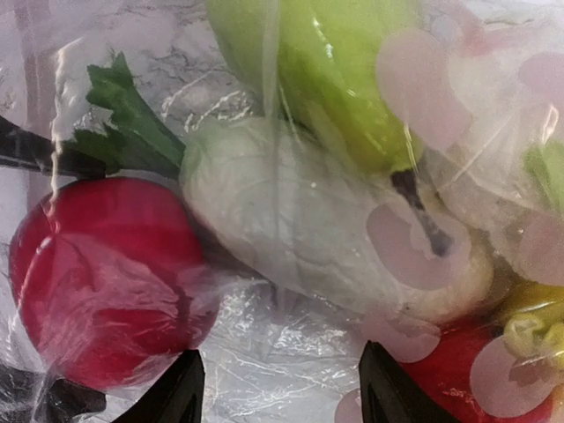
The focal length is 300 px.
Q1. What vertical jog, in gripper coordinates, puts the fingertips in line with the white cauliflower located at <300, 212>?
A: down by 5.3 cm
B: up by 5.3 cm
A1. B

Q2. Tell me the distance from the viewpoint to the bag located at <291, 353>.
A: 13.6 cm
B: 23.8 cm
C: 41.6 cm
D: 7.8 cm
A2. A

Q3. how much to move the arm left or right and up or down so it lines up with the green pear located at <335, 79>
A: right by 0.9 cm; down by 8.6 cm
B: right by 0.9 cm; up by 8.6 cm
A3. B

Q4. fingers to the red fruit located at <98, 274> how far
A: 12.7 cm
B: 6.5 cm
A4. B

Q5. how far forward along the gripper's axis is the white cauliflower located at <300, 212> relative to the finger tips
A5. 0.7 cm

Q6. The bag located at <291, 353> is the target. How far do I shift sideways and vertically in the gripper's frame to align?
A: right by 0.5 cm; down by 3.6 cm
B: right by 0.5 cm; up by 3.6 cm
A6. A

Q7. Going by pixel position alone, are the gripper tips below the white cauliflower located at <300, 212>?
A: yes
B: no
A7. A

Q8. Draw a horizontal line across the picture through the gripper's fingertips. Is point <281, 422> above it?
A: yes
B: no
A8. B

